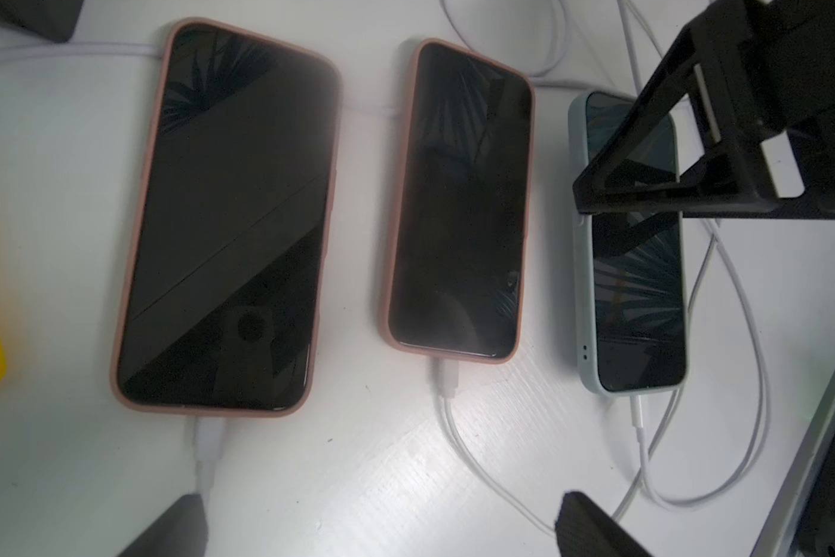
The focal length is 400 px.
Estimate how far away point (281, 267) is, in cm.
16.6
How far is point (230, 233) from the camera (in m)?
0.161
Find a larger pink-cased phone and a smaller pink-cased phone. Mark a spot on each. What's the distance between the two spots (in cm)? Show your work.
Larger pink-cased phone: pixel (229, 222), depth ≈ 16.1 cm
Smaller pink-cased phone: pixel (459, 203), depth ≈ 19.9 cm
Gap in the image plane ≈ 10.1 cm
Depth gap = 19.9 - 16.1 = 3.8 cm
Total distance = √(gap in the image plane² + depth gap²) = √(10.1² + 3.8²) = 10.8 cm
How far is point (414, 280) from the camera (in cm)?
18.7
